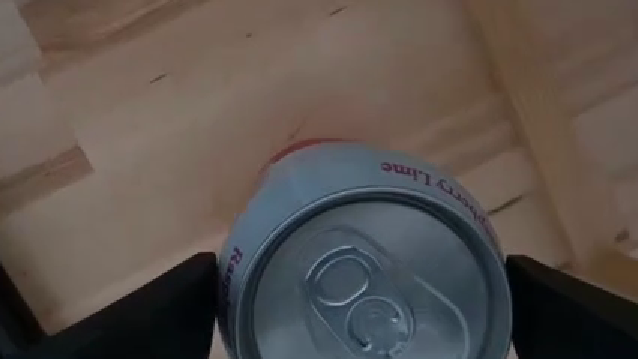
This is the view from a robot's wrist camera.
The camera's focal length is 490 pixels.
Input: Say the depth of the spot at (56, 269). Tell me briefly.
Output: 19.8 centimeters from the camera.
Input: Along the viewing direction, how far away is the spot at (427, 344)? Answer in a sentence.
Output: It's about 9.5 centimeters away.
Input: Quick one: depth of the spot at (358, 57)? Answer in a sentence.
Output: Its depth is about 19.8 centimeters.
Input: How far back is the spot at (44, 111) relative to the spot at (374, 259), as seen by the camera? Answer in a sentence.
Output: The spot at (44, 111) sits 9.9 centimeters further back.
Input: Give me the range from the camera to the spot at (509, 298). Tell me briefly.
Output: Roughly 9.4 centimeters from the viewpoint.
